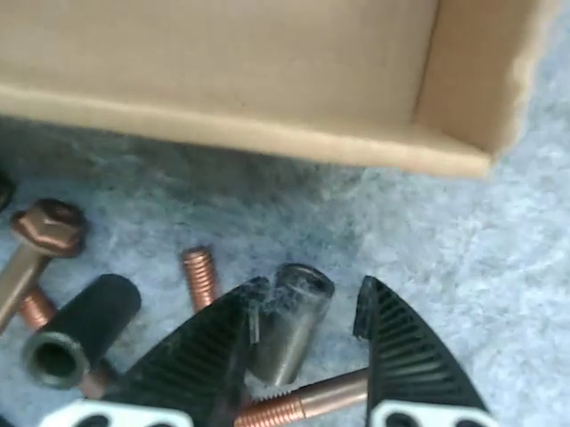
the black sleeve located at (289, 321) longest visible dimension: 3.7 cm
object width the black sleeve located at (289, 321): 1.7 cm
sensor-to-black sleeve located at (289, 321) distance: 11.1 cm
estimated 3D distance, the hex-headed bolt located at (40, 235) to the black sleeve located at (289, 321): 7.3 cm
